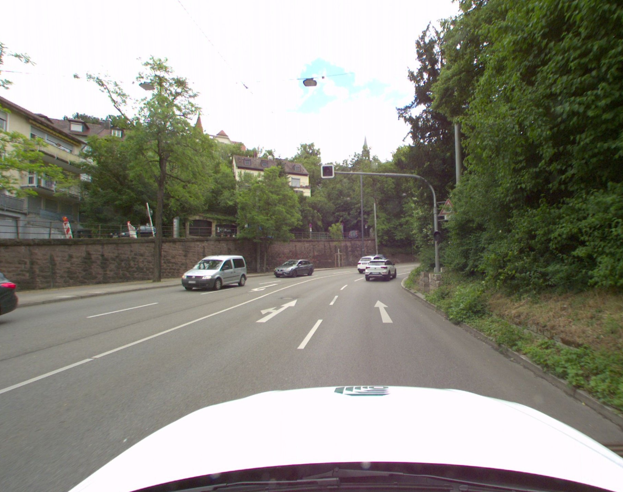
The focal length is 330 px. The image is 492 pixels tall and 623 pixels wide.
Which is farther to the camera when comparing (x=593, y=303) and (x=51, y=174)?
(x=51, y=174)

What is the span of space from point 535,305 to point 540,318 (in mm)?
550

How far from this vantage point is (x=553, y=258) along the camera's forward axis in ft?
20.0

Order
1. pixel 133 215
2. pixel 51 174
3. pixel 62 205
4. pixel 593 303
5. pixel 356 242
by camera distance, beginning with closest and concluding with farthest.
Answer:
pixel 593 303, pixel 51 174, pixel 133 215, pixel 62 205, pixel 356 242

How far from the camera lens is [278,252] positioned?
38.6 metres

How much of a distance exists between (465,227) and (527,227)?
476cm

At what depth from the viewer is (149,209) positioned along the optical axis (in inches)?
1323

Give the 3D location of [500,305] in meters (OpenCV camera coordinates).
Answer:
(4.21, 1.30, 6.81)

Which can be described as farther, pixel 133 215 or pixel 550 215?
pixel 133 215

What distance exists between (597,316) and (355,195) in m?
49.1

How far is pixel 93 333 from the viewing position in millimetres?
7919

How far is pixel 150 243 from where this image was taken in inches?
994

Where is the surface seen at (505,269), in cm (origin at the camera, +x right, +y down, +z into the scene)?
(424, 50, 670)

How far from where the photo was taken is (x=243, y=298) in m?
14.4

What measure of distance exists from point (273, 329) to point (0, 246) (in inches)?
601

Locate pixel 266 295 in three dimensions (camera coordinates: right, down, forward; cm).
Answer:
(-196, 226, 1554)

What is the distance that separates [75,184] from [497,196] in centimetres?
3358

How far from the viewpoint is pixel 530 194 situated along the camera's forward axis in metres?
6.72

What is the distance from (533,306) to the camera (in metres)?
5.61

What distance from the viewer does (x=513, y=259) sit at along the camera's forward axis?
670 centimetres

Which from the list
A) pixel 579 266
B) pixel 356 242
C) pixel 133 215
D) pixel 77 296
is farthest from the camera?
pixel 356 242

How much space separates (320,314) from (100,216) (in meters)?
29.2

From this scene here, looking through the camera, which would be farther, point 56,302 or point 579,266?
point 56,302
